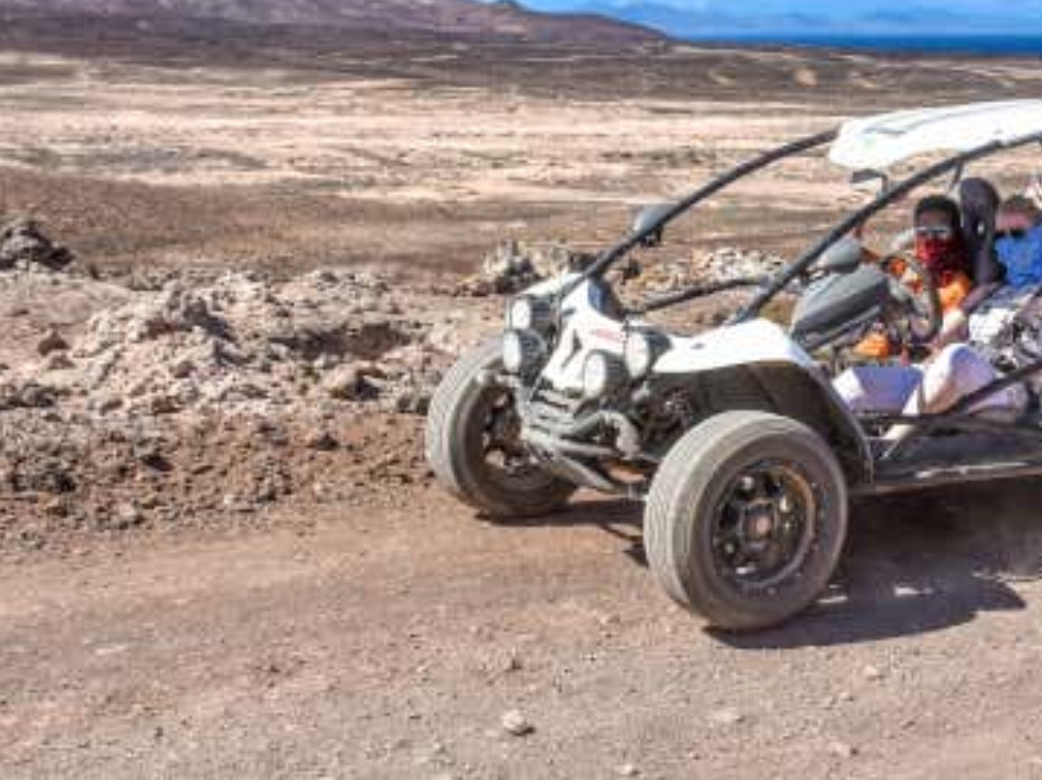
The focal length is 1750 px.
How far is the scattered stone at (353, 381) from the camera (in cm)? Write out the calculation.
Edge pixels: (321, 388), (377, 388)
True size ≈ 30.7 cm
Size in pixels = 377 − 321 = 56 px
Distance from the camera = focal length × true size ÷ size in pixels = 1750 × 30.7 ÷ 56 = 959.4 cm
